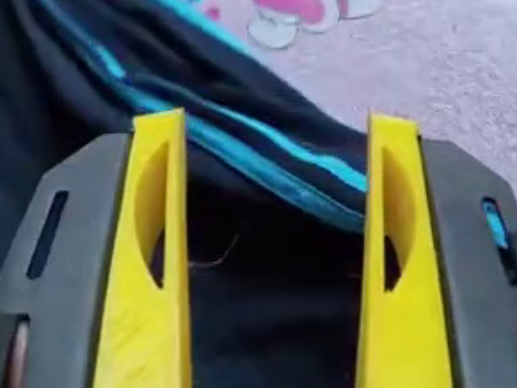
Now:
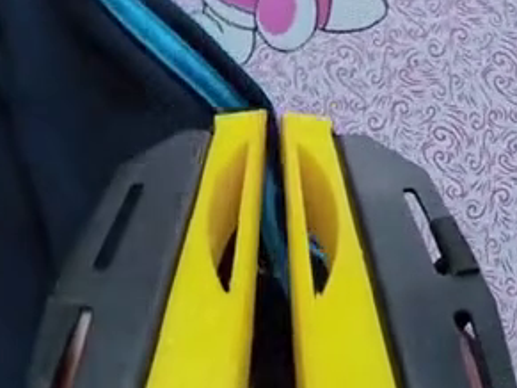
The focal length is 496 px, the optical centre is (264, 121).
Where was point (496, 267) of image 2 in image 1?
[478, 150]
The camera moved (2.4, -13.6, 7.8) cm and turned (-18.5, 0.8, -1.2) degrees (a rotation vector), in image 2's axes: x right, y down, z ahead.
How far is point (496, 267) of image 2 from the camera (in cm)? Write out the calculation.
Same point in image 1: (478, 150)
Lens distortion: too large to triangulate
Depth by eye: about 20.0 cm
